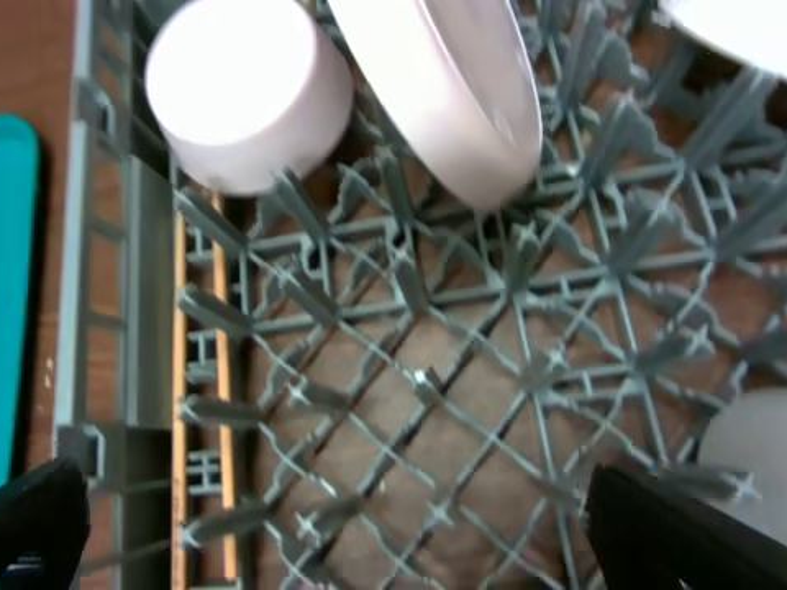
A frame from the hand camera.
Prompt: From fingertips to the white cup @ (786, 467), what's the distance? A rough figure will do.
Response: approx. 18 cm

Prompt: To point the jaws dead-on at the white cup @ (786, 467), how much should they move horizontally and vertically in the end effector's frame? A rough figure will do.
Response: right 15 cm, down 6 cm

